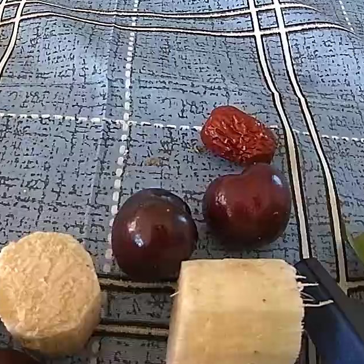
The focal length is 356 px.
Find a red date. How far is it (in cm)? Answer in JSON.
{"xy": [238, 135], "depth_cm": 12.8}
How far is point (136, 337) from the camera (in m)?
0.098
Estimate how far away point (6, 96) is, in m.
0.157
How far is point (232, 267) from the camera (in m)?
0.085
